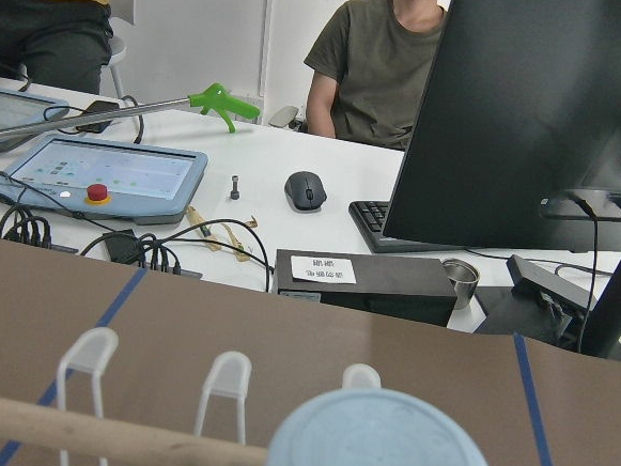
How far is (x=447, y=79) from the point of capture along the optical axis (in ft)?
1.532

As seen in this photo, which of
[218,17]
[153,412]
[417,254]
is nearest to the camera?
[153,412]

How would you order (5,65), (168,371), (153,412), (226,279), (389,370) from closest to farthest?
(153,412) → (168,371) → (389,370) → (226,279) → (5,65)

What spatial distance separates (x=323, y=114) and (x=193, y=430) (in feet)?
3.930

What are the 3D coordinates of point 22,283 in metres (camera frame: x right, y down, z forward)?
(-0.281, 0.050, 0.489)

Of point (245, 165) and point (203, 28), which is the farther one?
point (203, 28)

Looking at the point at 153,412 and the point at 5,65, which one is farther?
the point at 5,65

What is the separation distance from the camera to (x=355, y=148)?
1122 millimetres

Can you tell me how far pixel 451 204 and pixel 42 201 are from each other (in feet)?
1.934

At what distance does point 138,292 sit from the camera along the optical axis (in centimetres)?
50.0

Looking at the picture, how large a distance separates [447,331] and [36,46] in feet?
4.471

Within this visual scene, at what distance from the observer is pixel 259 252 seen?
29.65 inches

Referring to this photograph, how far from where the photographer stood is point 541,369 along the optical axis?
18.90 inches

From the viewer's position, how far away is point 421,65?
140.3 centimetres

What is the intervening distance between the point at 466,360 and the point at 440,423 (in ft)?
1.116

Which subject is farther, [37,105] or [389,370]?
[37,105]

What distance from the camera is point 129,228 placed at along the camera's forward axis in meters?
0.755

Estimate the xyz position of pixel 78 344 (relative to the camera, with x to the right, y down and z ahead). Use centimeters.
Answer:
(-11.2, 5.4, 24.1)

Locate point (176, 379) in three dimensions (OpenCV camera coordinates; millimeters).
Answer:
(-112, 123, 419)

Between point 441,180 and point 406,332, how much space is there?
0.558ft

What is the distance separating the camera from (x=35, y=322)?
45.1cm

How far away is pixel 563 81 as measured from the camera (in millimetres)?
475

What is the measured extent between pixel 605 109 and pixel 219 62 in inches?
81.88
